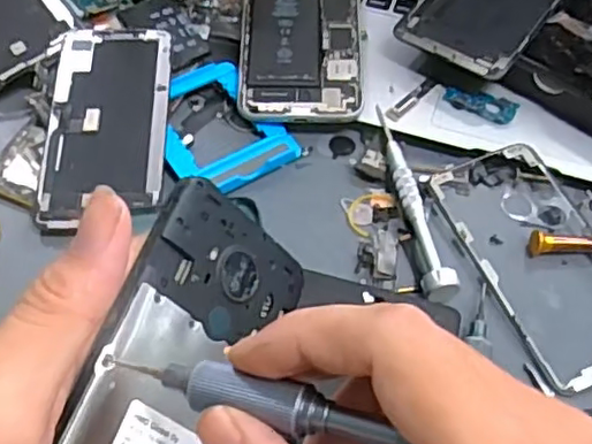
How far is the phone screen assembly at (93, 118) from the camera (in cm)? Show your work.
Edges: (87, 30), (71, 231)
True size ≈ 11.6 cm
Apparent size = √((87 - 71)² + (231 - 30)²) = 202 px
Focal length ≈ 700 px
Depth = focal length × true size / apparent size = 700 × 11.6 / 202 = 40.2 cm
